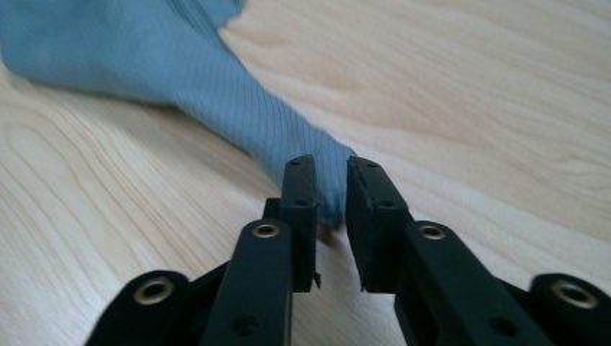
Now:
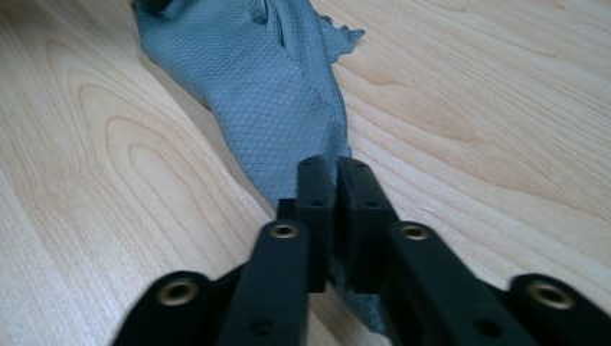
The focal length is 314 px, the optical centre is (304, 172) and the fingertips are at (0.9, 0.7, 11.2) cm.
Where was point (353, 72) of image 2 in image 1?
[242, 36]
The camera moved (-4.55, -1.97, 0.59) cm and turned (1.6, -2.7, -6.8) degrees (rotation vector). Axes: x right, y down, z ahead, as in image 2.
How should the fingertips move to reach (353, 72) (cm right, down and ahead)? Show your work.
Match in image 1: (242, 36)
Lens distortion: small
Corrected for the turn = (242, 36) rotated by (-1.6, 2.7, 6.8) degrees = (274, 42)
Parallax in x = 274 - 353 = -79 px
Pixels from centre = 274 - 304 = -30 px
Depth = (focal length · move right - pixels from centre · move ahead) / parallax = (314 · (-4.55) - (-30) · 0.59) / (-79) = (-1428.7 - (-17.7)) / (-79) = -1411 / (-79) = 17.9 cm
Right of the camera = (x - centre x) · depth / focal length = (353 - 304) · 17.9 / 314 = 2.8 cm
Down from the camera = (y - centre y) · depth / focal length = (72 - 172) · 17.9 / 314 = -5.7 cm
Offset = (right, down, depth) - fingertips = (2.8, -5.7, 17.9) - (0.9, 0.7, 11.2) = (1.9, -6.4, 6.7) cm
If I closed now, would that point be between the fingertips? no
